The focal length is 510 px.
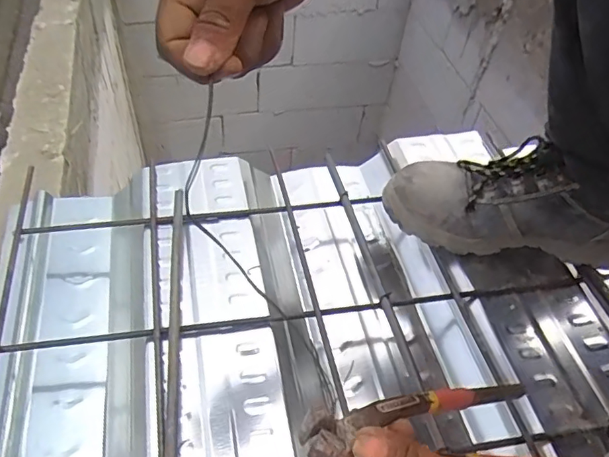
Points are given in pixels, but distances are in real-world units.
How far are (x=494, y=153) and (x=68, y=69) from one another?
71.7cm

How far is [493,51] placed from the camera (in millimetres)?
1493

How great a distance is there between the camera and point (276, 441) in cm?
81.1

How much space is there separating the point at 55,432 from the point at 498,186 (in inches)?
19.37

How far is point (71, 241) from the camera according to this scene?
1.891 ft

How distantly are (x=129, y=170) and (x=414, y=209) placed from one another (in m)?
1.215

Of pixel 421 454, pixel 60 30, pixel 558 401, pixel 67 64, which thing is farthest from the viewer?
pixel 60 30

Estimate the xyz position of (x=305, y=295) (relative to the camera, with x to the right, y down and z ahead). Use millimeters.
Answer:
(0, 76, 575)

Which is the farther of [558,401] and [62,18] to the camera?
[62,18]

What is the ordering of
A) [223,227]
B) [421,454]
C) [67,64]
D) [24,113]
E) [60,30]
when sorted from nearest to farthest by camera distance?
[421,454] < [223,227] < [24,113] < [67,64] < [60,30]

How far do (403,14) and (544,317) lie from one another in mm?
1751

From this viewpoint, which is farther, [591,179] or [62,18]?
[62,18]

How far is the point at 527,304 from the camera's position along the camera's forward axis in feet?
1.830

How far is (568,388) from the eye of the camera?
0.488 meters

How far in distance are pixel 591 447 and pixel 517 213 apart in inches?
8.86

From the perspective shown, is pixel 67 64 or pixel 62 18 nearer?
pixel 67 64

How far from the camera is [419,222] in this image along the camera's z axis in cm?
55.5

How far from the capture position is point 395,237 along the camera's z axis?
2.286ft

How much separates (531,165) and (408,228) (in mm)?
133

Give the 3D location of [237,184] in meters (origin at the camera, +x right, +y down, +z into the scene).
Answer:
(-0.091, -0.059, 0.679)

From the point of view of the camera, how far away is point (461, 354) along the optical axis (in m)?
0.582

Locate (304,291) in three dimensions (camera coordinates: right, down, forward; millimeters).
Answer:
(-1, 72, 577)

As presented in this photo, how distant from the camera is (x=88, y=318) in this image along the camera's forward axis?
52.9 centimetres
